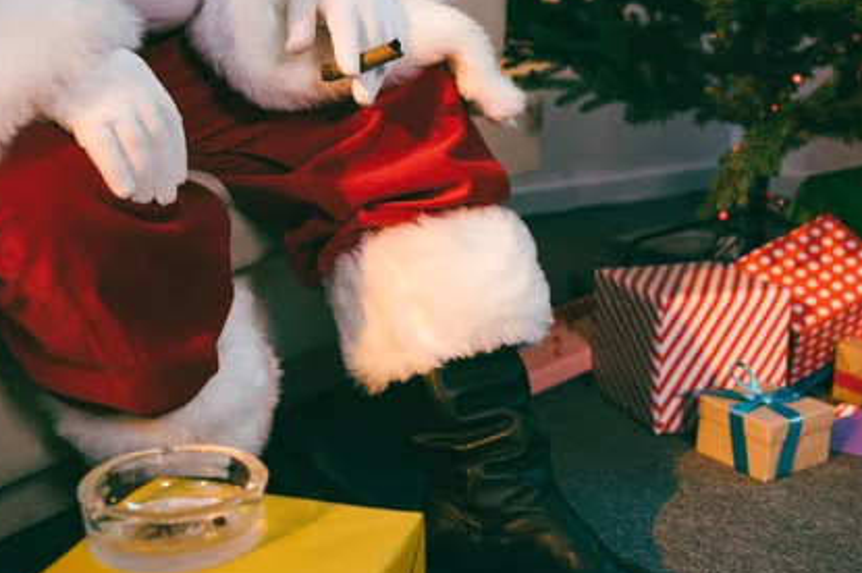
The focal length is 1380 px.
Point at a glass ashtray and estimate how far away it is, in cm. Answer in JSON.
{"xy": [173, 509], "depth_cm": 115.1}
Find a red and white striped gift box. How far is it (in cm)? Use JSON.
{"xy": [684, 337], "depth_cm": 185.5}
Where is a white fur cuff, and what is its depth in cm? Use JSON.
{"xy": [206, 412], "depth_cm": 128.8}
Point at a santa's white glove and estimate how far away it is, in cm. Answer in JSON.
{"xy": [127, 129], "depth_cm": 120.7}
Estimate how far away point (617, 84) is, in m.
2.20
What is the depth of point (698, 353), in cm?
187.0
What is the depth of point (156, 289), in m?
1.26
